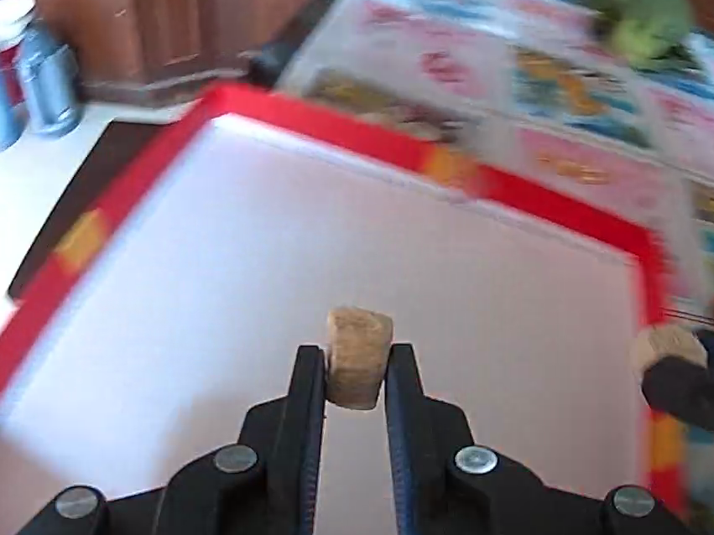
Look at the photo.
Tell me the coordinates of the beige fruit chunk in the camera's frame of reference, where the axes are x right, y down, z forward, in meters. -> (0.002, 0.028, 0.111)
